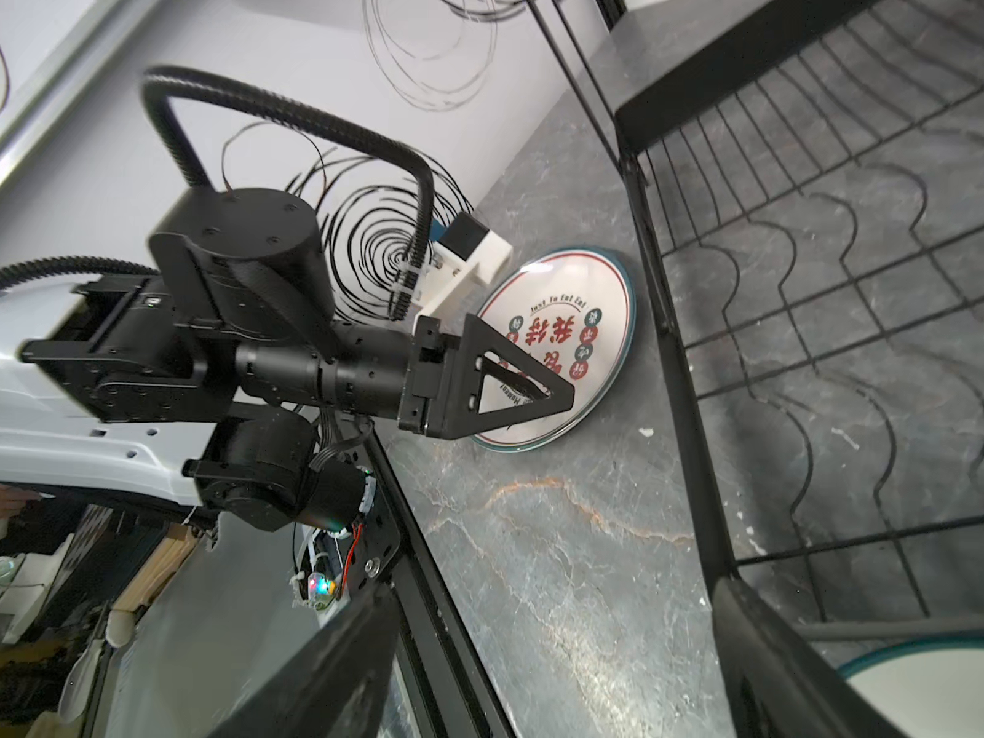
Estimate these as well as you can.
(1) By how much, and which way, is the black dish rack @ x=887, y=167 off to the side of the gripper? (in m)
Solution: right by 0.225
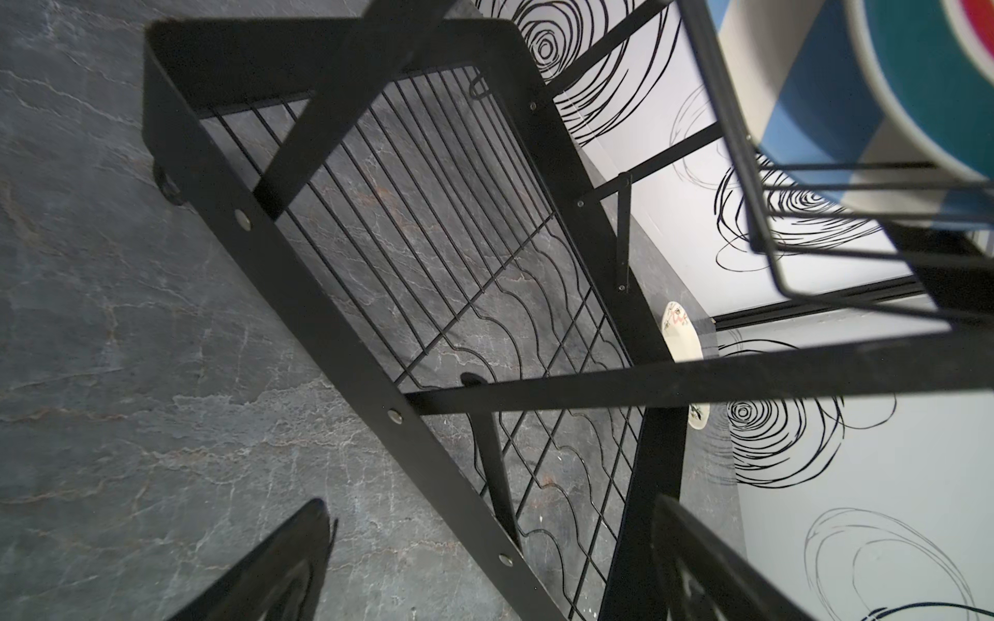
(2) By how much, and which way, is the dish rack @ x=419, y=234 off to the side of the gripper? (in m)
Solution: left by 0.051
